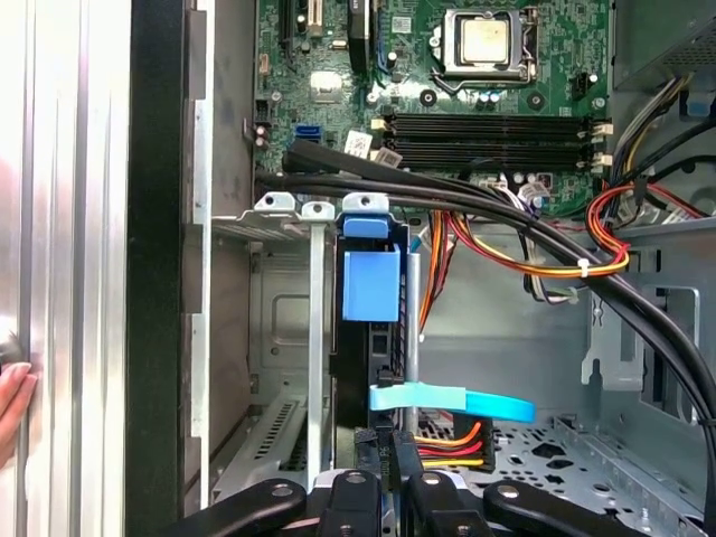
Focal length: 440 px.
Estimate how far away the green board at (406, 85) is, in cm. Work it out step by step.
Physical span ≈ 24.5 cm
Edge pixels: (257, 85), (606, 85)
Apparent span = 606 − 257 = 349 px
Distance from the camera = focal length × physical span ÷ apparent span = 440 × 24.5 ÷ 349 = 30.9 cm
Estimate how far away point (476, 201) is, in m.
0.243
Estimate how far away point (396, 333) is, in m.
0.176
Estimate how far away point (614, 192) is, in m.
0.278
